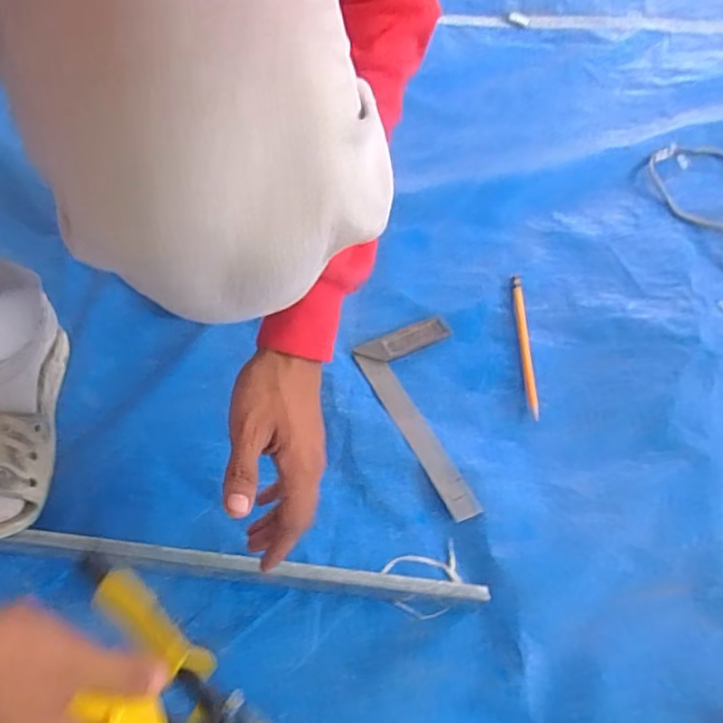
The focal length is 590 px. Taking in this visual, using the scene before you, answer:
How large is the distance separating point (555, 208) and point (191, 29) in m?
0.62

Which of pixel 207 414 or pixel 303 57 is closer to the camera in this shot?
pixel 303 57

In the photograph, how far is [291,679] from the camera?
0.44 metres

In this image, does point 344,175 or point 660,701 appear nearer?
point 344,175

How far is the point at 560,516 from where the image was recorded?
0.54 metres

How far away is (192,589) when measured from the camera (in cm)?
47.2

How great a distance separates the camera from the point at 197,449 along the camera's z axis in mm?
544

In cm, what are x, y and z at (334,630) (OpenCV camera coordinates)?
(-2.4, 22.3, 46.7)

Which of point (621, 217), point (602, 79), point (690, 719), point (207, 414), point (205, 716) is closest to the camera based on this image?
point (205, 716)

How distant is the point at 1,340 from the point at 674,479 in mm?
577

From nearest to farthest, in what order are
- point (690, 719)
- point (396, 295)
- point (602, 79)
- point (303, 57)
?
point (303, 57)
point (690, 719)
point (396, 295)
point (602, 79)

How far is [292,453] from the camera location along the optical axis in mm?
380

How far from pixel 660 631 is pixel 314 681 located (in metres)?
0.28

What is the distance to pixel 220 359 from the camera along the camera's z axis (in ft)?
1.95

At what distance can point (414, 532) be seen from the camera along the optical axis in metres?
0.52

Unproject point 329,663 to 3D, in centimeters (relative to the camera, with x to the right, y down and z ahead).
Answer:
(-2.8, 24.5, 45.3)

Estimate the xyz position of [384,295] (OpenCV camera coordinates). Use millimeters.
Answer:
(17, -66, 665)

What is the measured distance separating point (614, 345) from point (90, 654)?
0.57 metres

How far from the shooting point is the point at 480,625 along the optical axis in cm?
48.5

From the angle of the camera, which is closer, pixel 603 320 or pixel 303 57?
pixel 303 57

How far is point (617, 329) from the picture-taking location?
26.08 inches

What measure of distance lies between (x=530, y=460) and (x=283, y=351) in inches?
11.35

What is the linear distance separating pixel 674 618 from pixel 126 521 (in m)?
0.46
